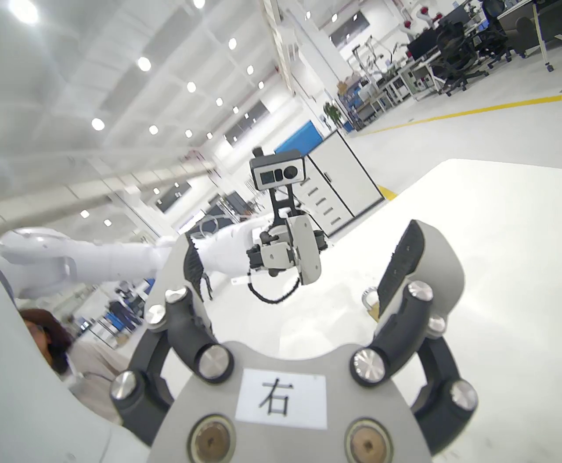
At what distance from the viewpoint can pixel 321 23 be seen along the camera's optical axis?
18.475 feet

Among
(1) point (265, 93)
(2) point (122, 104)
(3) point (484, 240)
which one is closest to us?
(3) point (484, 240)

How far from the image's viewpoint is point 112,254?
1.495 feet

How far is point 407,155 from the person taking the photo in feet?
9.43

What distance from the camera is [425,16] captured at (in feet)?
14.38

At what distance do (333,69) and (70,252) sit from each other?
642.1 centimetres

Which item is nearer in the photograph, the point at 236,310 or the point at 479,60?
the point at 236,310

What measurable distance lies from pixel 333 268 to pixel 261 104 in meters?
6.70

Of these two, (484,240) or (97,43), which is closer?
(484,240)

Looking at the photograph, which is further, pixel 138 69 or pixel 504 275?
pixel 138 69

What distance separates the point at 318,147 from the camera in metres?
2.10

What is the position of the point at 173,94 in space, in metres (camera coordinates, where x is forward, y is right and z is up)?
(4.240, -2.402, 2.667)

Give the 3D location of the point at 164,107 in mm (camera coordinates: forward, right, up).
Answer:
(4385, -2663, 2458)

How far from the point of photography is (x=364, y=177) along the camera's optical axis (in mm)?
2161

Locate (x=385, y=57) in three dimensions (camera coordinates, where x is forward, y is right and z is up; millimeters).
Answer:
(5744, 2794, 4632)

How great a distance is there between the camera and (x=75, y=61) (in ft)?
7.83

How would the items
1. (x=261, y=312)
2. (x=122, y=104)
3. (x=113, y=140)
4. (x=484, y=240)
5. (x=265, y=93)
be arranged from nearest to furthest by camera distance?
(x=484, y=240)
(x=261, y=312)
(x=122, y=104)
(x=113, y=140)
(x=265, y=93)

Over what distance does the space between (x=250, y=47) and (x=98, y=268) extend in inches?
235.98

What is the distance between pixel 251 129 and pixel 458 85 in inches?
192.22

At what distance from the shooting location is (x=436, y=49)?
3.57 meters

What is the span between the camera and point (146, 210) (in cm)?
491.6

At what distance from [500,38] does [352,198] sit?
366.4 cm

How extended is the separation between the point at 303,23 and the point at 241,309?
621.5 centimetres
